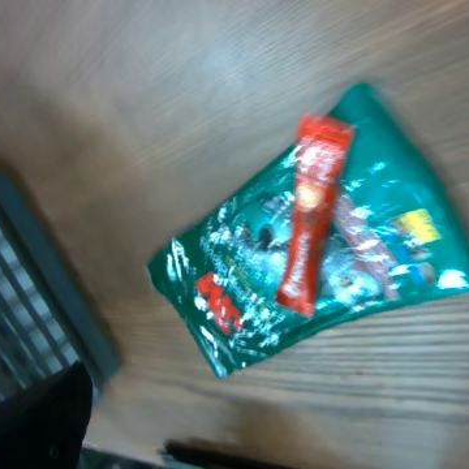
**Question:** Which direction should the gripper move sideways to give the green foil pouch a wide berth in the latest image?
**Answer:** left

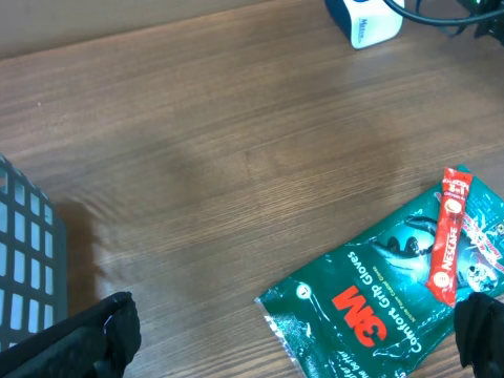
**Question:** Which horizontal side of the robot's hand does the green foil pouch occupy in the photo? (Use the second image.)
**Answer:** right

